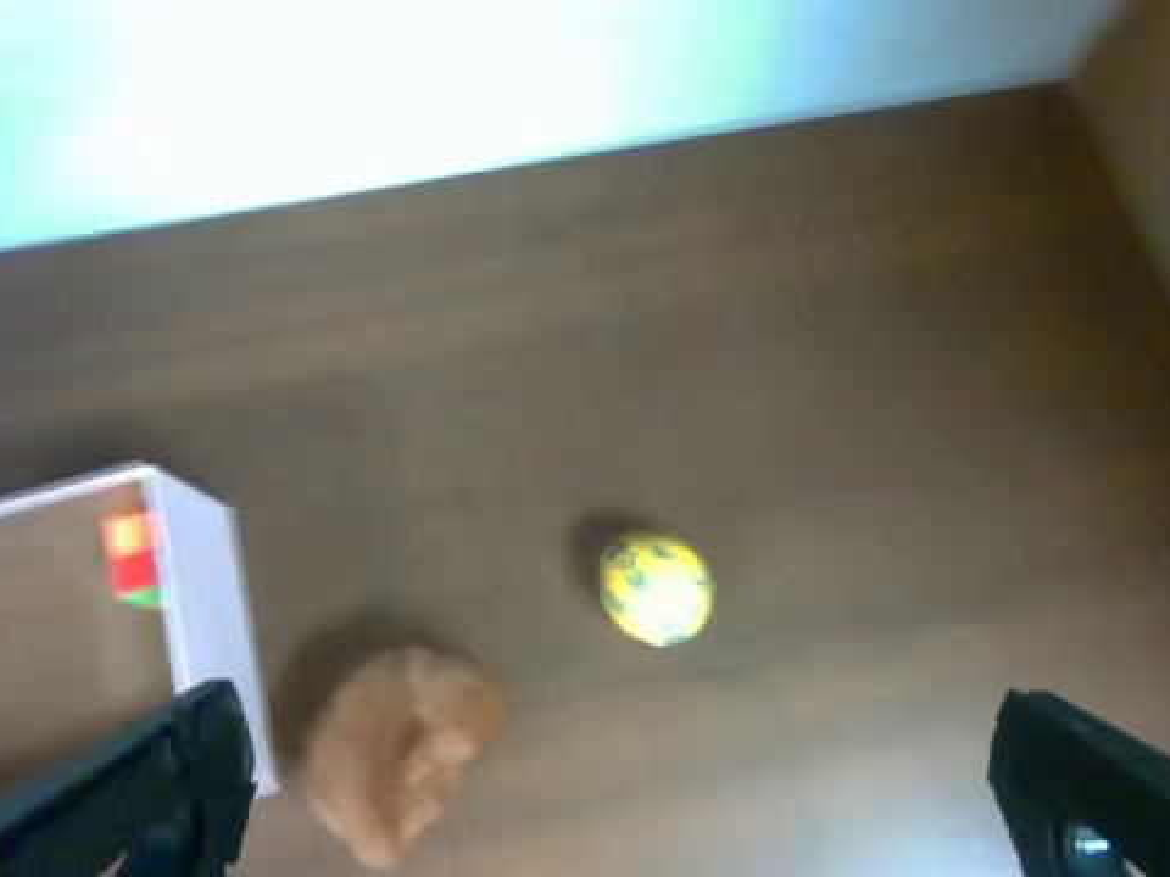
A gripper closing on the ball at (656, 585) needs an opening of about 7 centimetres.
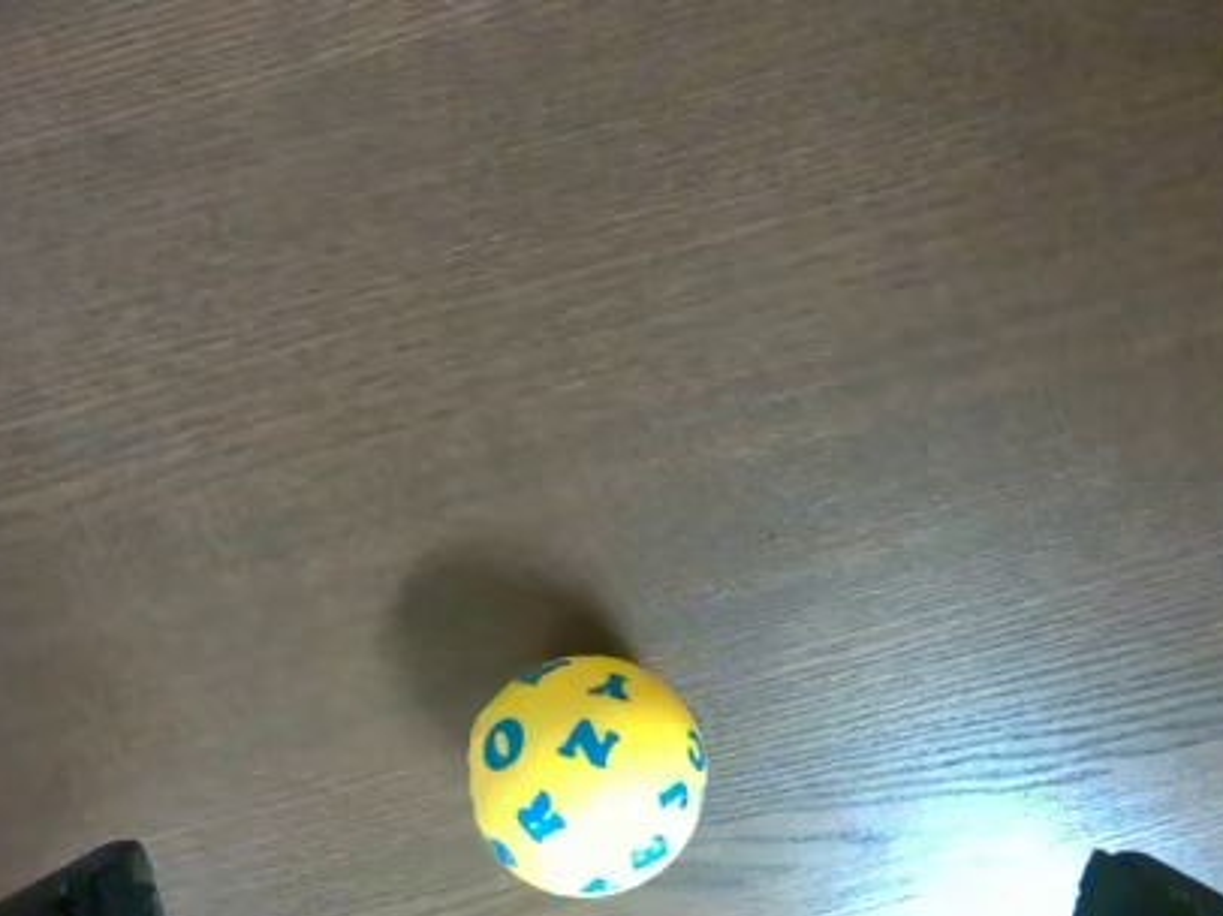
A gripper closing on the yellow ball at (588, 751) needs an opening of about 6 centimetres.
